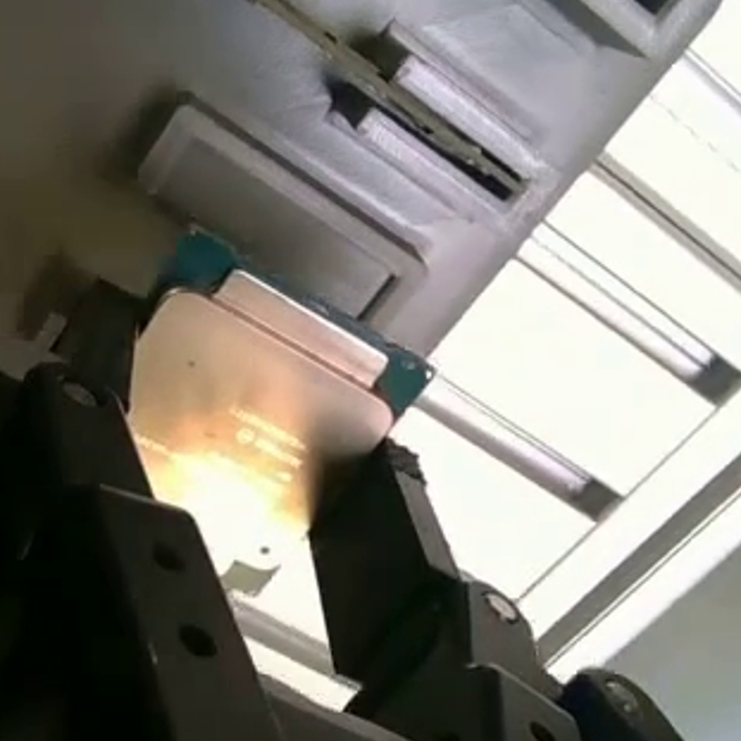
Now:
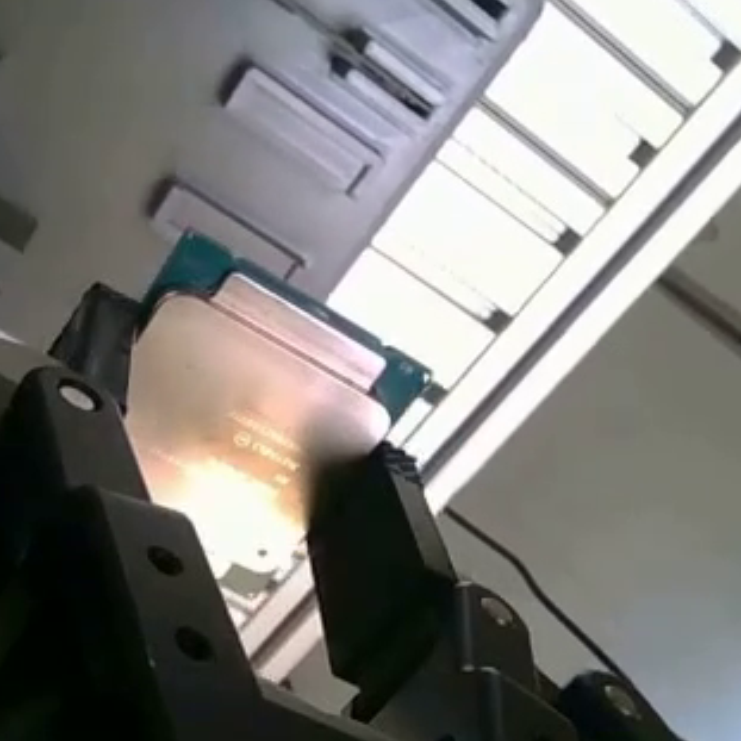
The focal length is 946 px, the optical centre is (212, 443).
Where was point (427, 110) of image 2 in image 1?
[508, 184]
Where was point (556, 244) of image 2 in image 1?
[705, 382]
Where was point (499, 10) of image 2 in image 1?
out of view
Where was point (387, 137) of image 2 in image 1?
[430, 223]
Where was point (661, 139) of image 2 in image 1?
out of view
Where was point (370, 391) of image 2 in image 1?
moved
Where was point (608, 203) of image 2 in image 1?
out of view
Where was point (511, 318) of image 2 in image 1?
[623, 499]
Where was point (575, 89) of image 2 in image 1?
out of view
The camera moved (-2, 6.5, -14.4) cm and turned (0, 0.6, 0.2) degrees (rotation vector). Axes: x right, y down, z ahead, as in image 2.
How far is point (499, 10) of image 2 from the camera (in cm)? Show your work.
Same point in image 1: out of view, so can't triangulate
Depth by eye ≈ 29.3 cm
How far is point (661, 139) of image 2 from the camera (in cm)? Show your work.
Same point in image 1: out of view, so can't triangulate
Depth by eye ≈ 34.5 cm
